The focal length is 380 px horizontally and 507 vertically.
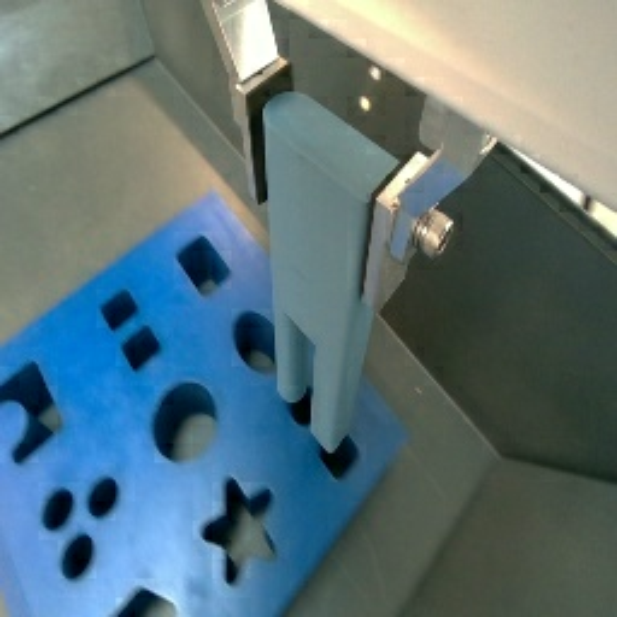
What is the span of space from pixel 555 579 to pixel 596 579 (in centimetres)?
1.9

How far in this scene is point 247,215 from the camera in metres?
0.395

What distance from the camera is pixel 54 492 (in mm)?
231

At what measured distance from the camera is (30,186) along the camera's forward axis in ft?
1.280

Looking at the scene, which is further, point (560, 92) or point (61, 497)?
point (61, 497)

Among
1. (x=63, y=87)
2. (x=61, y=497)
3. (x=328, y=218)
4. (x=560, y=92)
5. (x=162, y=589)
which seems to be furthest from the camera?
(x=63, y=87)

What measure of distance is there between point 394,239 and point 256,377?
0.578ft

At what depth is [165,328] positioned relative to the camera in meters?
0.281

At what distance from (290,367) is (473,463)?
0.184 metres

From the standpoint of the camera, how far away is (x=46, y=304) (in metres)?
0.336

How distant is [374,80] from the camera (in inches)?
10.98

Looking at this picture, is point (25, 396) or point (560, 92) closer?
point (560, 92)

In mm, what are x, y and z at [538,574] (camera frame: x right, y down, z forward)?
(139, 117, 219)

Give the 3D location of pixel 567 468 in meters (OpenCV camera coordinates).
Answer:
(0.191, 0.087, 0.268)

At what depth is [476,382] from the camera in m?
0.303

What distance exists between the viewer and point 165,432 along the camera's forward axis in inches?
10.84

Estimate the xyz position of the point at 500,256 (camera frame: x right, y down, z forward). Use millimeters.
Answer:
(134, -26, 252)

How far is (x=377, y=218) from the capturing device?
0.369ft

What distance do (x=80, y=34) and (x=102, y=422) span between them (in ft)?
1.240

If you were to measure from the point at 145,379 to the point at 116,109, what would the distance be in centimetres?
30.5

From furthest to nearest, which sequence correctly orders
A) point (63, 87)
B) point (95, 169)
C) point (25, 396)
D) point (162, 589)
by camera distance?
point (63, 87) → point (95, 169) → point (25, 396) → point (162, 589)

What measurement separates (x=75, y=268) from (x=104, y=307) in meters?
0.094

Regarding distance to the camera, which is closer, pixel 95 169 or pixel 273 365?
pixel 273 365
